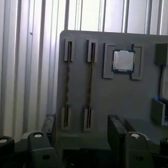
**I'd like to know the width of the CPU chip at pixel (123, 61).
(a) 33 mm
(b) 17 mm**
a

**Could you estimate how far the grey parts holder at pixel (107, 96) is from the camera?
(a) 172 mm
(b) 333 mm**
b

